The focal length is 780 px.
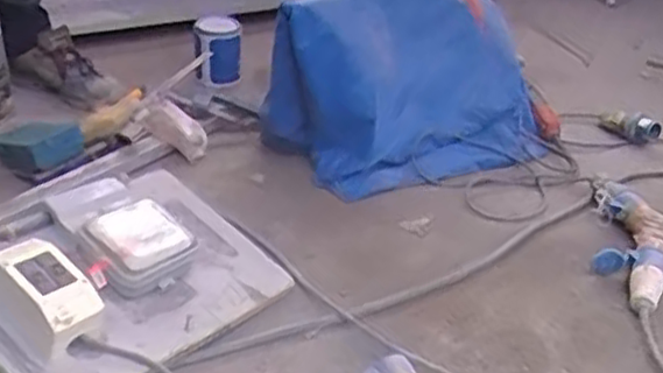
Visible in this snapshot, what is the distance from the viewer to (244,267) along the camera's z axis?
1.142m

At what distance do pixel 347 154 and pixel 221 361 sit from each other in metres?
0.485

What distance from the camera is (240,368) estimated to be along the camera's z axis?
1031mm

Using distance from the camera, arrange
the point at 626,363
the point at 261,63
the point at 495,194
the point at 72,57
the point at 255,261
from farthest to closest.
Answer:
the point at 261,63
the point at 72,57
the point at 495,194
the point at 255,261
the point at 626,363

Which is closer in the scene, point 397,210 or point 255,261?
point 255,261

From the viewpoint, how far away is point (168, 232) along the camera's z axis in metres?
1.043

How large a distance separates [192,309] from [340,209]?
1.308 feet

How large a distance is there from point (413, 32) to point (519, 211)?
387 millimetres

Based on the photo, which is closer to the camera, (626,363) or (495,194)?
(626,363)

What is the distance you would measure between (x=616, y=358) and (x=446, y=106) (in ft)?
1.995

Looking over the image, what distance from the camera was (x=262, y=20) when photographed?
5.953 feet

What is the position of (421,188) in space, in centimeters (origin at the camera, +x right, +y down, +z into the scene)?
(16.3, 0.3, 142.2)

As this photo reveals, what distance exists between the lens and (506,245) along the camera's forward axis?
1.310 m

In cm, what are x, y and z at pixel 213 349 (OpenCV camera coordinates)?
(-15.9, 22.0, 106.7)

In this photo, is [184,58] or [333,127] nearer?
[333,127]

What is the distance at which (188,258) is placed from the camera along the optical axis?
104.9 cm

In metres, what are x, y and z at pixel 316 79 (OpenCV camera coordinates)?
(-0.026, -0.186, 1.372)

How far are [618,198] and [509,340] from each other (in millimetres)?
398

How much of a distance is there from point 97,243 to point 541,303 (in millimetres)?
649

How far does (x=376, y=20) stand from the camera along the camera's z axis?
1.453m

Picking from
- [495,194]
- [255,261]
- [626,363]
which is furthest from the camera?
[495,194]

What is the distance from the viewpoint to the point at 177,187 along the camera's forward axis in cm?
123.7

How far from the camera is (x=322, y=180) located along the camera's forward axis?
1.405 m
